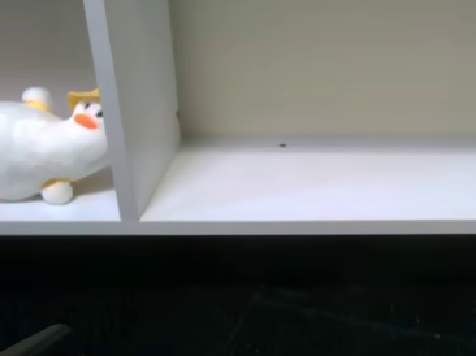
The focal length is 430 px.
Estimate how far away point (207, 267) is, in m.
0.416
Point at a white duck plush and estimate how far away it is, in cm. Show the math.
Position in the image: (33, 151)
Edges: (2, 101), (2, 199)
Size in pixels = 199 - 101 = 98 px
Real size ≈ 7.5 cm
Depth = focal length · real size / size in pixels = 430 · 7.5 / 98 = 32.9 cm
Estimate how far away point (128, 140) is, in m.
0.299
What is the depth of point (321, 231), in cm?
32.1
